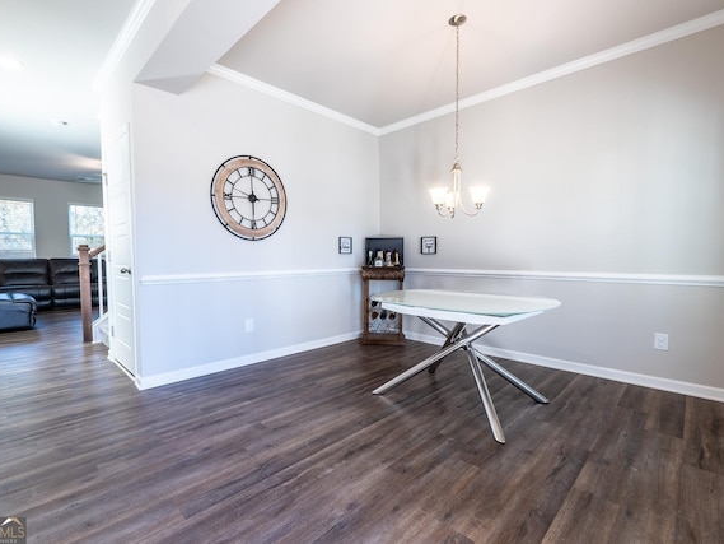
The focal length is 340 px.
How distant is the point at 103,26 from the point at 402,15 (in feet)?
6.69

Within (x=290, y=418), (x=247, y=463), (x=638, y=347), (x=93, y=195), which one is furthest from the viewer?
(x=93, y=195)

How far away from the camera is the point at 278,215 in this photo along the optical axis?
3292mm

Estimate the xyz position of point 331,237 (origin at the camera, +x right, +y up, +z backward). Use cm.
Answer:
(-35, 38, -384)

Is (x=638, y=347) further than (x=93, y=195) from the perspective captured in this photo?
No

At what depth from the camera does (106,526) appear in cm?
125

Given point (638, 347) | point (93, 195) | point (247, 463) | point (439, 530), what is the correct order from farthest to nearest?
point (93, 195)
point (638, 347)
point (247, 463)
point (439, 530)

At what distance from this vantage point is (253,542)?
1.21 m

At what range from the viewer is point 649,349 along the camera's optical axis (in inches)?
105

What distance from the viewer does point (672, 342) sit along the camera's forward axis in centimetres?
257

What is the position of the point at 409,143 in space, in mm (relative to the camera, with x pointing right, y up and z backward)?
(541, 1498, -4023)

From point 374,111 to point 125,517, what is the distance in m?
3.79

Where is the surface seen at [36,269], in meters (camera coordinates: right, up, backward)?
(-5.99, 0.04, -6.12)

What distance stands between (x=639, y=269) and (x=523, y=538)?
2.31 meters

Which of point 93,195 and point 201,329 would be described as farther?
point 93,195

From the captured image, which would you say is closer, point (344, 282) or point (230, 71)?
point (230, 71)

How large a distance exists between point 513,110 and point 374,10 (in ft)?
5.58

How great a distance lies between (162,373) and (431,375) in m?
2.16

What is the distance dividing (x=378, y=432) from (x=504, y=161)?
269 cm

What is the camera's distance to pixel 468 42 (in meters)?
2.55

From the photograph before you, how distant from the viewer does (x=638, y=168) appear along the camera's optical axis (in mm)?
2660

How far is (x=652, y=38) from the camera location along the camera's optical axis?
8.38 ft

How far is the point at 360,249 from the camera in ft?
13.7
